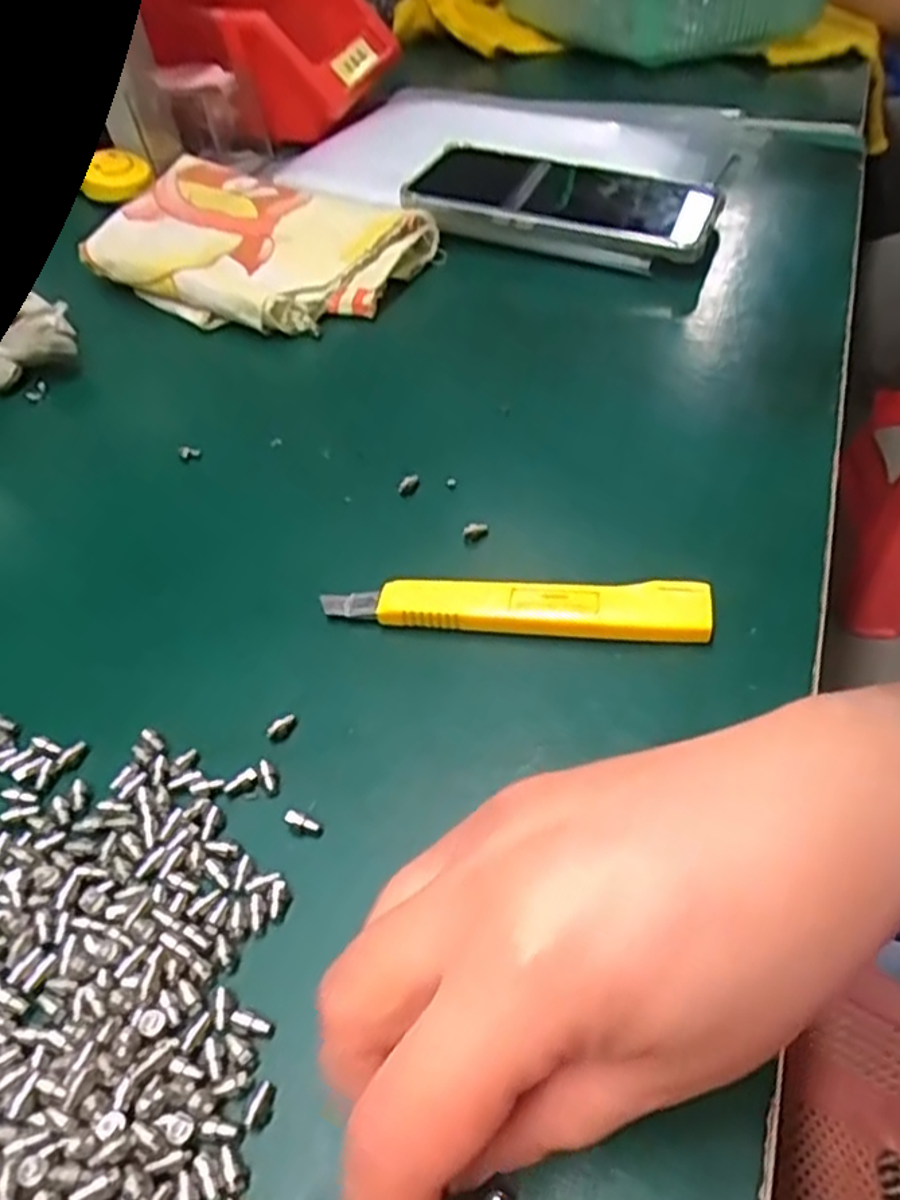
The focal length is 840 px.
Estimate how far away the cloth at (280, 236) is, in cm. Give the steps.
Edges: (117, 208), (410, 279)
True size parallel to the image plane ≈ 16.0 cm
Size in pixels = √((410 - 117)² + (279 - 208)²) = 301 px
Depth = focal length · true size / size in pixels = 840 · 16.0 / 301 = 44.7 cm
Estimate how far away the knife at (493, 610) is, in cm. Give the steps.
Edges: (322, 610), (713, 610)
True size parallel to the image plane ≈ 13.6 cm
Size in pixels = 713 - 322 = 391 px
Depth = focal length · true size / size in pixels = 840 · 13.6 / 391 = 29.2 cm
